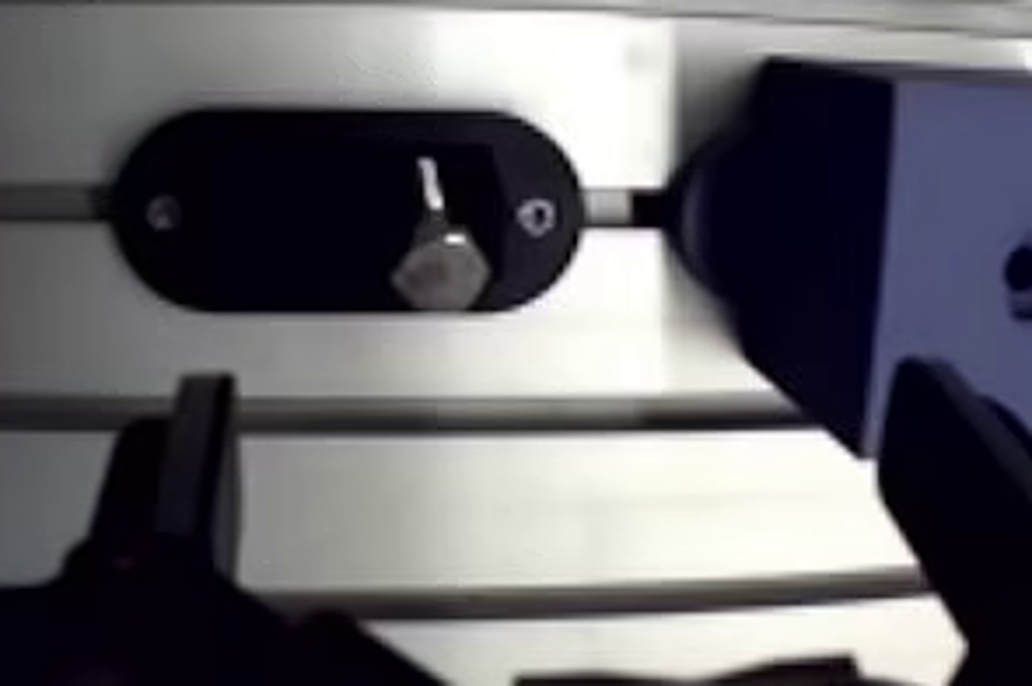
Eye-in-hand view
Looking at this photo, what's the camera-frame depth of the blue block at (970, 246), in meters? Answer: 0.239 meters.
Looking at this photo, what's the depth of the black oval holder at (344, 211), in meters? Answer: 0.290 meters.
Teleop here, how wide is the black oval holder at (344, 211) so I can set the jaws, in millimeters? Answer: 44 millimeters.
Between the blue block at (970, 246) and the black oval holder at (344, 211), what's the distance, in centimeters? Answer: 13.1 centimeters.
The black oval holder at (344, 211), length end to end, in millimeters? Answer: 107 millimeters.
